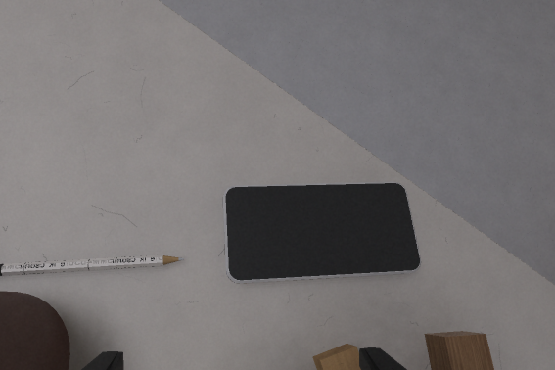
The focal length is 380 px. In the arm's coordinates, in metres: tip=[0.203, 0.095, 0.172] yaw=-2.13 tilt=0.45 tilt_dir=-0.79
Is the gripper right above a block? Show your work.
Block: pixel (462, 366)
Where the gripper would land: (213, 321)
Error right in the picture ~ 0.170 m
Error up in the picture ~ -0.030 m
Picture right, in the arm's axes = (cos(yaw), sin(yaw)) = (cos(-2.13), sin(-2.13)) = (-0.531, -0.848)
Picture up, in the arm's axes = (-sin(yaw), cos(yaw)) = (0.848, -0.531)
Move = error right * picture right + error up * picture up = 0.170 * (-0.531, -0.848) + (-0.030) * (0.848, -0.531) = (-0.116, -0.128) m
Goal = tip + move = (0.203, 0.095) + (-0.116, -0.128) = (0.087, -0.033) m
Length of the move = sqrt((-0.116)**2 + (-0.128)**2) = 0.173 m
Lined up (within 0.02 m)? 0.173 >= 0.02, so no
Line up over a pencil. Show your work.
Pencil: pixel (75, 265)
Where the gripper would land: (213, 321)
Error right in the picture ~ -0.098 m
Error up in the picture ~ 0.039 m
Picture right, in the arm's axes = (cos(yaw), sin(yaw)) = (cos(-2.13), sin(-2.13)) = (-0.531, -0.848)
Picture up, in the arm's axes = (-sin(yaw), cos(yaw)) = (0.848, -0.531)
Move = error right * picture right + error up * picture up = -0.098 * (-0.531, -0.848) + 0.039 * (0.848, -0.531) = (0.085, 0.062) m
Goal = tip + move = (0.203, 0.095) + (0.085, 0.062) = (0.288, 0.157) m
Length of the move = sqrt(0.085**2 + 0.062**2) = 0.105 m
Lined up already (within 0.02 m)? 0.105 >= 0.02, so no
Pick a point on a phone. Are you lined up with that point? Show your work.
Phone: pixel (318, 231)
Where the gripper would land: (213, 321)
Error right in the picture ~ 0.081 m
Error up in the picture ~ 0.065 m
Picture right, in the arm's axes = (cos(yaw), sin(yaw)) = (cos(-2.13), sin(-2.13)) = (-0.531, -0.848)
Picture up, in the arm's axes = (-sin(yaw), cos(yaw)) = (0.848, -0.531)
Move = error right * picture right + error up * picture up = 0.081 * (-0.531, -0.848) + 0.065 * (0.848, -0.531) = (0.012, -0.103) m
Goal = tip + move = (0.203, 0.095) + (0.012, -0.103) = (0.215, -0.008) m
Length of the move = sqrt(0.012**2 + (-0.103)**2) = 0.104 m
Lined up (within 0.02 m)? 0.104 >= 0.02, so no
